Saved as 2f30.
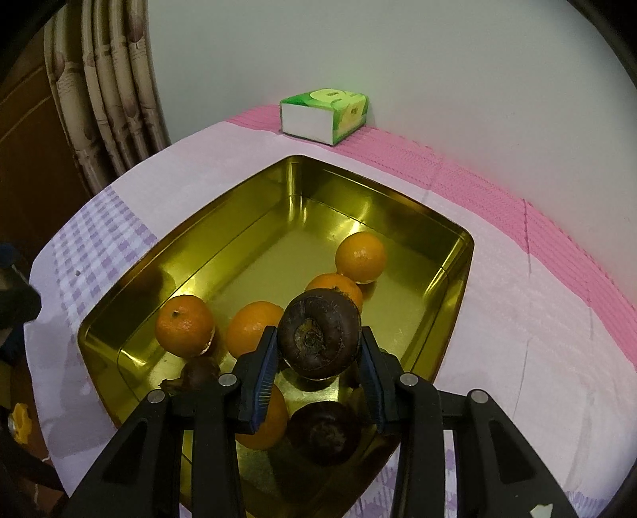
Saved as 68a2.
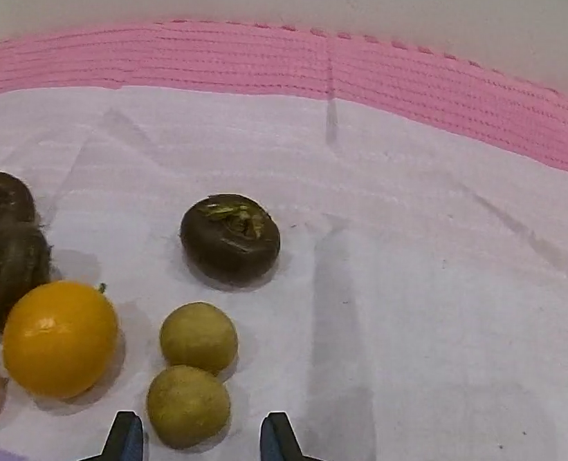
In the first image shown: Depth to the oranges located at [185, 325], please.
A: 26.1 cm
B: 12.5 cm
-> B
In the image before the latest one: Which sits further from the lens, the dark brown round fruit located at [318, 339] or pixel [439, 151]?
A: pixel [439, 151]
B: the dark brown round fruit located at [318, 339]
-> A
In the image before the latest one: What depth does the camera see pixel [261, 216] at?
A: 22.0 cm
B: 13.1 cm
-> A
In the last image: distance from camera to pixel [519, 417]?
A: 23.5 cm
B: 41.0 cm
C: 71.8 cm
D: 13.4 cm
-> D
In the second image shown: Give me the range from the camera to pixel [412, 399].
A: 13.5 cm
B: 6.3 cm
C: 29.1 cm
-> A
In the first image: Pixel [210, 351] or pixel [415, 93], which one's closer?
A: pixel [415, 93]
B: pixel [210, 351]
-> B
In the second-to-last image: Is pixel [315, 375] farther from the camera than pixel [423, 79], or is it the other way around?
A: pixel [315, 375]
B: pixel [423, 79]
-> B
